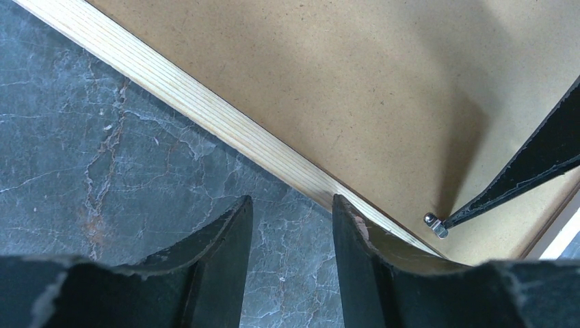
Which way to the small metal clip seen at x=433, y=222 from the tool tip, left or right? Right
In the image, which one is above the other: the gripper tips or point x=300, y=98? Point x=300, y=98
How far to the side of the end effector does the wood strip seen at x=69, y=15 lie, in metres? Left by 0.090m
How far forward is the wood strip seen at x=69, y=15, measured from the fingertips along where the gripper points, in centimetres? 4.4cm
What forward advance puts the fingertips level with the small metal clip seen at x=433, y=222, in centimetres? 0.7cm
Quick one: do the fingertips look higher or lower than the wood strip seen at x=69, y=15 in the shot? Lower
